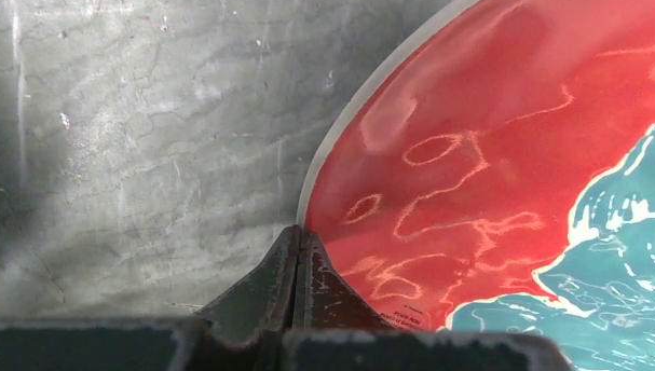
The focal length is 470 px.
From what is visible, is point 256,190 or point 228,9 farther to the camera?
point 256,190

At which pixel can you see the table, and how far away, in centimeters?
[136, 85], 12.8 centimeters

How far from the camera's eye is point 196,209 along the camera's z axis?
151 millimetres

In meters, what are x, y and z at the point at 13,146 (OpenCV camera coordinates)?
(-0.088, -0.011, 0.128)

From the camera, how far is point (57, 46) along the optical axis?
0.389 ft

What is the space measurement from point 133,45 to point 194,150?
3.4 cm

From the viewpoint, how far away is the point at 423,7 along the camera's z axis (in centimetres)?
13.5

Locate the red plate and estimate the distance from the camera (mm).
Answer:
(535, 118), 131 mm

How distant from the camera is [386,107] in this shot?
0.130 metres

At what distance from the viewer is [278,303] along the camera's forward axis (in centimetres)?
8.6

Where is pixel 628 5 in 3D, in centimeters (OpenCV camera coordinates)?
(7.6, -4.5, 11.7)

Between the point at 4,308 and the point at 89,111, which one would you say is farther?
the point at 4,308

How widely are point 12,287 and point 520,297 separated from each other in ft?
0.559

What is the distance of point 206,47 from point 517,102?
8.7 centimetres

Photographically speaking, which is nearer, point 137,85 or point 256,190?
point 137,85

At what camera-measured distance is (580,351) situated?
175mm

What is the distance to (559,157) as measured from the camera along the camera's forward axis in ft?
0.448

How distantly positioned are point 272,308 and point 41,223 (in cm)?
9.7

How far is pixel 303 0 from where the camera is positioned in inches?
5.00
